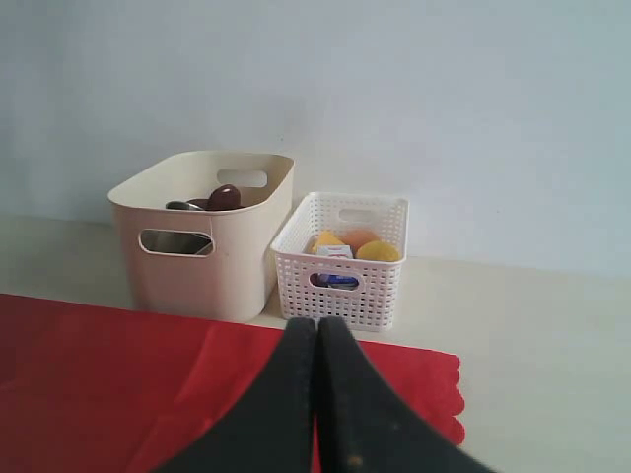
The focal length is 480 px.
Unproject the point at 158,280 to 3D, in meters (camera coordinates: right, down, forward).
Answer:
(-0.166, 0.067, 0.520)

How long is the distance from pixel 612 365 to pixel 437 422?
213 millimetres

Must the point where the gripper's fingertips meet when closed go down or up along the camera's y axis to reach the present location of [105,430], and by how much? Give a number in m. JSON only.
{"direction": "down", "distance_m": 0.137}

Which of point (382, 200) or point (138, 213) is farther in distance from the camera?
point (382, 200)

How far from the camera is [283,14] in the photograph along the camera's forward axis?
614 millimetres

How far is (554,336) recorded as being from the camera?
21.01 inches

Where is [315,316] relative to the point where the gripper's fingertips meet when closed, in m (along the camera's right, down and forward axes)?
(0.000, 0.078, 0.425)

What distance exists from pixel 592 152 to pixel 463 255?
0.21 meters

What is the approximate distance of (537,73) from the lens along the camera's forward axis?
1.892 ft

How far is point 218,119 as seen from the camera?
0.70 metres

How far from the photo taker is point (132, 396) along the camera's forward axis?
42.8 cm

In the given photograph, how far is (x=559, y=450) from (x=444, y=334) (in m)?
0.16

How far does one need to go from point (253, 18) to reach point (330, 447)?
0.62 meters

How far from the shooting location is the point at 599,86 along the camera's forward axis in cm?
56.8

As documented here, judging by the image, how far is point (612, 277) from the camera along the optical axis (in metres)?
0.66

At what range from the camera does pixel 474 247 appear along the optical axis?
688 mm

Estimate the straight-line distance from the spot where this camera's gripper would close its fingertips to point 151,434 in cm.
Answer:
33.1

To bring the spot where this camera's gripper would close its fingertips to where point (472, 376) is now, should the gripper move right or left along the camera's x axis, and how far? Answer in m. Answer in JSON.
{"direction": "right", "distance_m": 0.151}

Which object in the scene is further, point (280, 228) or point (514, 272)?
point (514, 272)

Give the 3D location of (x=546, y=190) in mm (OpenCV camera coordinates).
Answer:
(301, -35, 632)

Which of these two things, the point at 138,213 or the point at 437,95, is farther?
the point at 437,95

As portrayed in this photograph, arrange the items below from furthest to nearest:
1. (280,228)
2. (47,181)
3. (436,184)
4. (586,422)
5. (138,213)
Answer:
(47,181)
(436,184)
(280,228)
(138,213)
(586,422)

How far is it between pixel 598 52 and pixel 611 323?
0.31m

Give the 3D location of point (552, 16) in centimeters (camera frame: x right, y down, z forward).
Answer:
(26.7, -22.5, 54.9)

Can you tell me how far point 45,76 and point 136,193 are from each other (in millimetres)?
306

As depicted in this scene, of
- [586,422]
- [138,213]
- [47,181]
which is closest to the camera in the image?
[586,422]

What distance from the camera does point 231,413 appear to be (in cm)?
7.6
